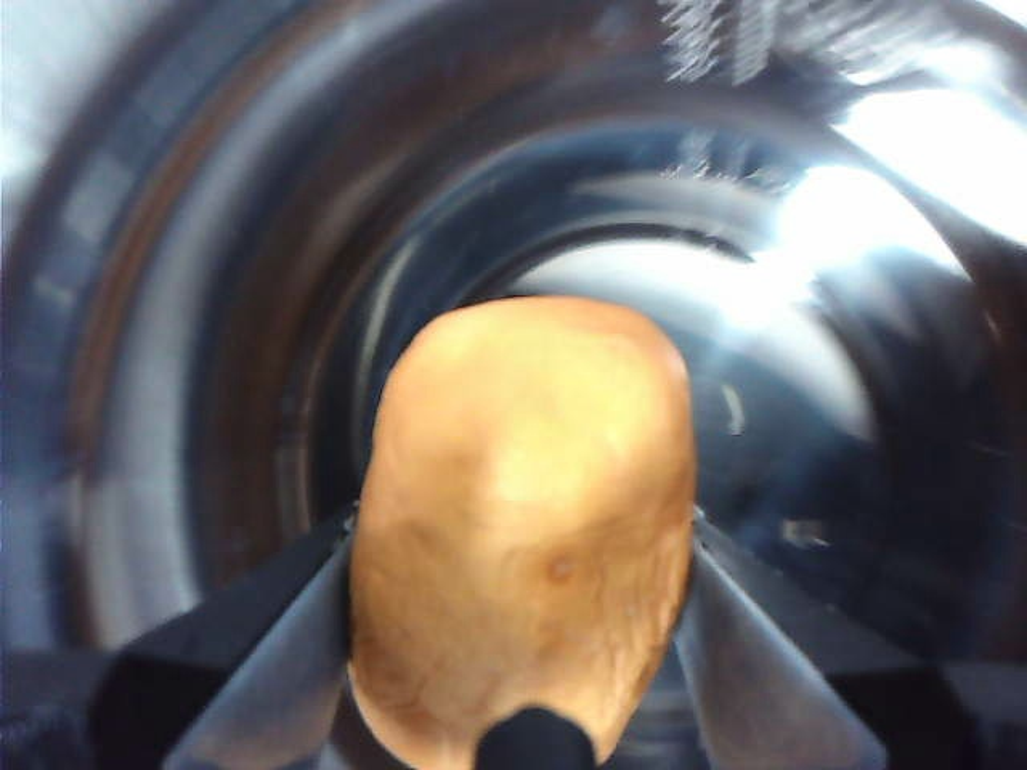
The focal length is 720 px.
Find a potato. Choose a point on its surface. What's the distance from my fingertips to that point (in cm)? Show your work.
Where the fingertips would meet: pixel (525, 522), depth ≈ 13.4 cm
Potato: pixel (519, 570), depth ≈ 9.1 cm
Ahead = object depth − fingertip depth = 9.1 − 13.4 = -4.3 cm
Right of the fingertips ≈ -0.1 cm
Down from the fingertips ≈ -0.2 cm
Total distance = √(ahead² + right² + down²) = √((-4.3)² + (-0.1)² + (-0.2)²) = 4.3 cm
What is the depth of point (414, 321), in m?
0.19
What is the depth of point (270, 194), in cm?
16.6
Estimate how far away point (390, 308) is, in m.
0.19
